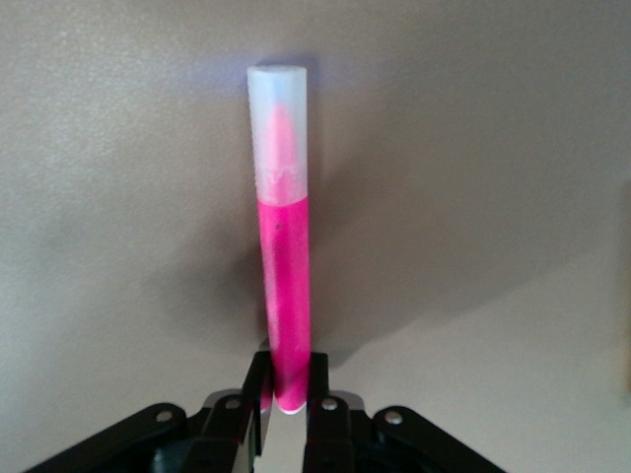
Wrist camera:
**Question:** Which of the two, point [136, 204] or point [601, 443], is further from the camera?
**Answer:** Point [601, 443].

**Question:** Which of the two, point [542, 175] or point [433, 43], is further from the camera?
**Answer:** Point [542, 175].

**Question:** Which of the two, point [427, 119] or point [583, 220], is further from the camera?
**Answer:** Point [583, 220].

